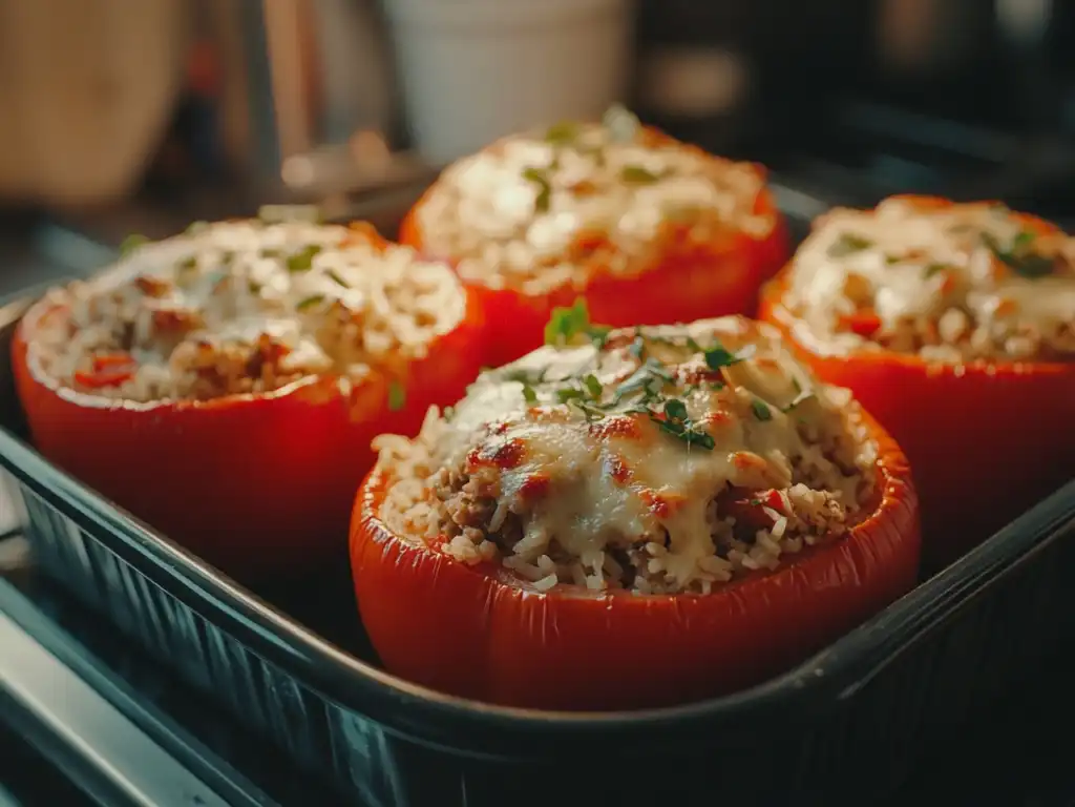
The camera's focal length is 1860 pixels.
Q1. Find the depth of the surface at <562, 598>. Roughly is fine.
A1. 27 cm.

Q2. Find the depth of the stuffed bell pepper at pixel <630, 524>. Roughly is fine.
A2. 28 cm.

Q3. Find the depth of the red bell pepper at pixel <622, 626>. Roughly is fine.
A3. 27 cm.

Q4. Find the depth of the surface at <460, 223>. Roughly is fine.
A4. 41 cm.

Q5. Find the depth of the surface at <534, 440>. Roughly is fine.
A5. 29 cm.

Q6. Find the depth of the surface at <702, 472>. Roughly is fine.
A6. 28 cm.

